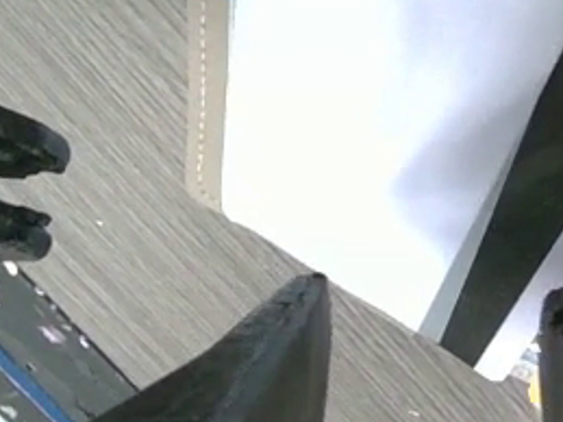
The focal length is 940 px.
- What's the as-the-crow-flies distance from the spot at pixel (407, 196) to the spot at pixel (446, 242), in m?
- 0.010 meters
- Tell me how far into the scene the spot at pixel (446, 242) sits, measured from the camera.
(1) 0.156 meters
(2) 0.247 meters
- (1) 0.156 meters
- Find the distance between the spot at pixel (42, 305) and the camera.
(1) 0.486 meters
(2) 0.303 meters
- (2) 0.303 meters
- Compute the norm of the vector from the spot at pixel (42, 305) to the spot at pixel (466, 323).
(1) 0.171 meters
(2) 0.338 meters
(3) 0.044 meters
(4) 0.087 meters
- (1) 0.171 meters
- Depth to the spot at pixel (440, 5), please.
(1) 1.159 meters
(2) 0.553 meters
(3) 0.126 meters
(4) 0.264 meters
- (3) 0.126 meters
